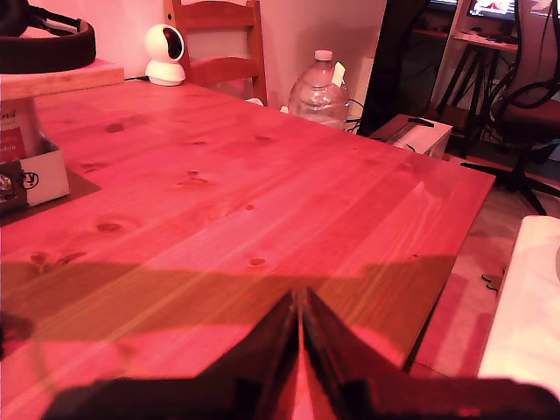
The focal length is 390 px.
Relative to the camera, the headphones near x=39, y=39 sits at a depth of 13.7in.
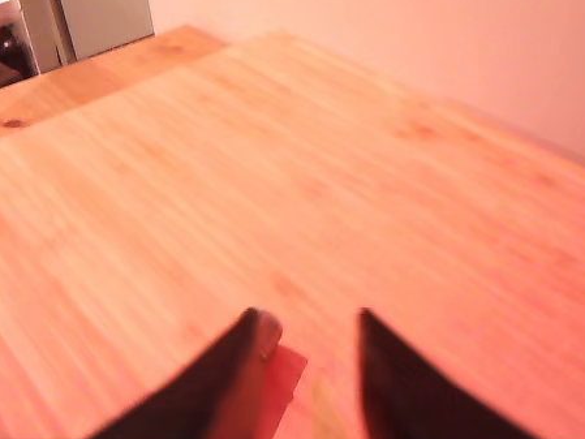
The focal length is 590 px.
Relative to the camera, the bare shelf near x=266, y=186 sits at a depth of 11.7in.
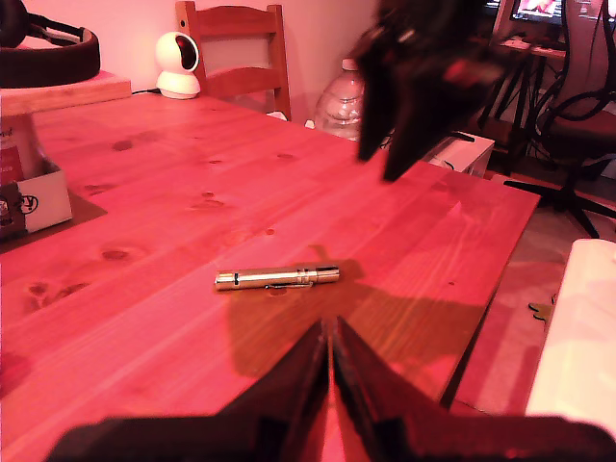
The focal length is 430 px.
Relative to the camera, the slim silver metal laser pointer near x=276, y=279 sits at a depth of 15.3in.
